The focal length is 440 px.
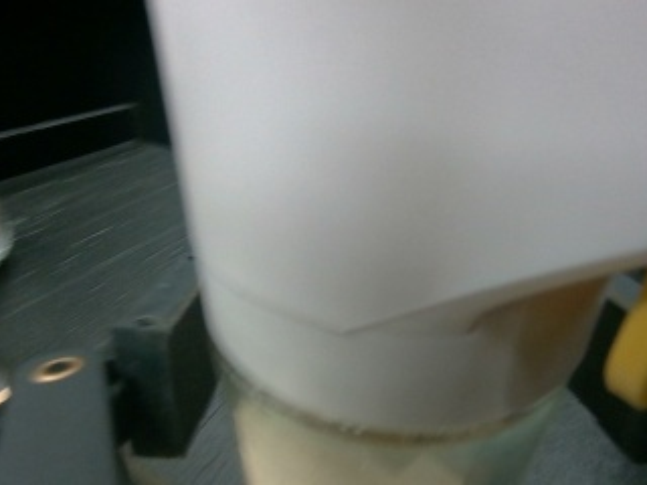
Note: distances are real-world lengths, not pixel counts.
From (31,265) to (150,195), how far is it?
0.309 feet

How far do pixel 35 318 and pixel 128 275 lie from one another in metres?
0.043

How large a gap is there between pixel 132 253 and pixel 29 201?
107mm

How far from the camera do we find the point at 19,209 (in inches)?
11.26

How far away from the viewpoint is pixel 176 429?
0.245ft

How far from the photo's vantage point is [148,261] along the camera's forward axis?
0.238m

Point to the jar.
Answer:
(445,203)

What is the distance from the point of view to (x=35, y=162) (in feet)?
1.107

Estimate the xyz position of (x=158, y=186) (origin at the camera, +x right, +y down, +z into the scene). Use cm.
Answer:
(-11.7, -4.0, 32.0)

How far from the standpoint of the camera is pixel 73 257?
9.39 inches

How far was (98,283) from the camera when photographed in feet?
0.719

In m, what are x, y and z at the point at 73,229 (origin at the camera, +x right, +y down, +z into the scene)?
(-0.146, -0.008, 0.266)

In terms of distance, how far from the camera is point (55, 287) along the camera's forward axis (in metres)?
0.215

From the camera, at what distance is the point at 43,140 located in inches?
13.38
